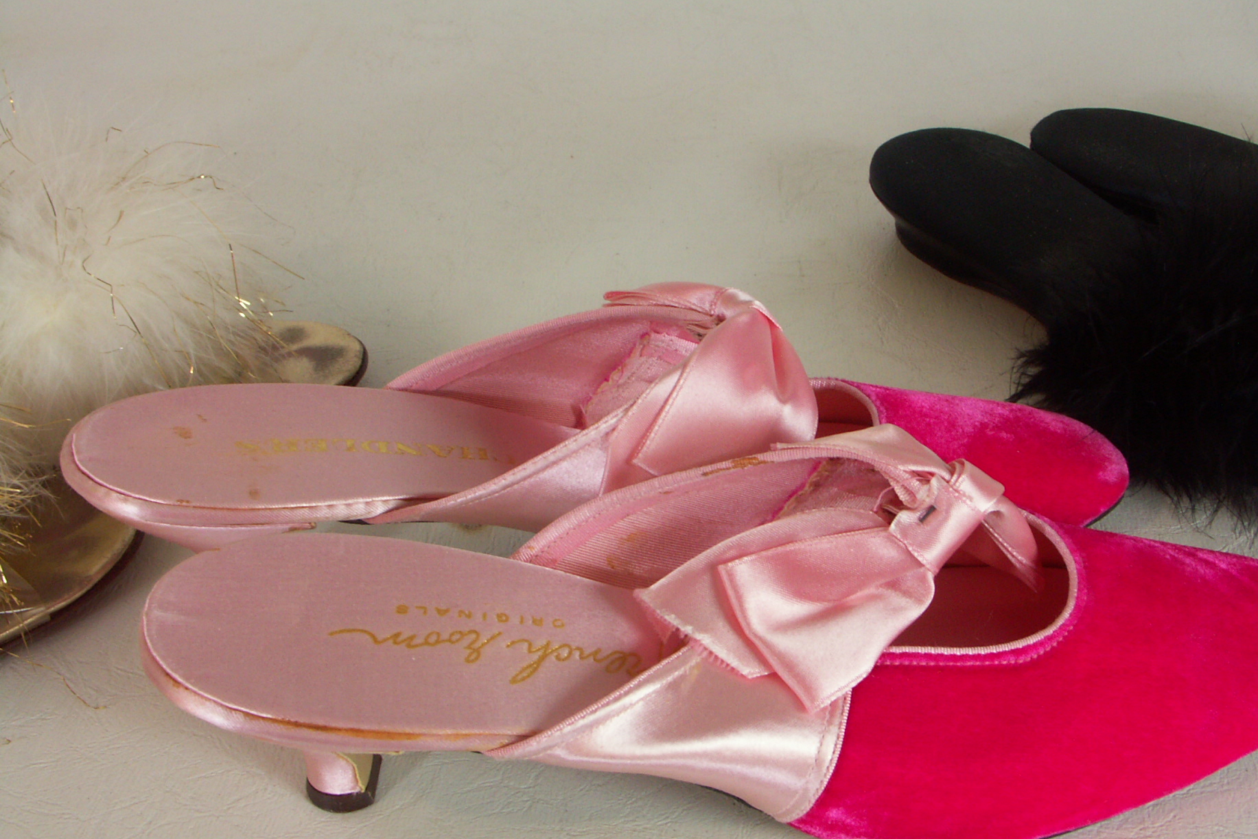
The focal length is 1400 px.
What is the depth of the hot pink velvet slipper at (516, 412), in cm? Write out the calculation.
Opposite edges: (106, 512), (799, 358)
Real size across the line of sight ≈ 16.6 cm
Size in pixels = √((799 − 106)² + (512 − 358)²) = 710 px
Distance from the camera = focal length × real size / size in pixels = 1400 × 16.6 / 710 = 32.7 cm
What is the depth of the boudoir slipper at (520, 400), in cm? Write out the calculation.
Opposite edges: (86, 500), (795, 346)
Real size across the line of sight ≈ 17.0 cm
Size in pixels = √((795 − 86)² + (500 − 346)²) = 726 px
Distance from the camera = focal length × real size / size in pixels = 1400 × 17.0 / 726 = 32.8 cm
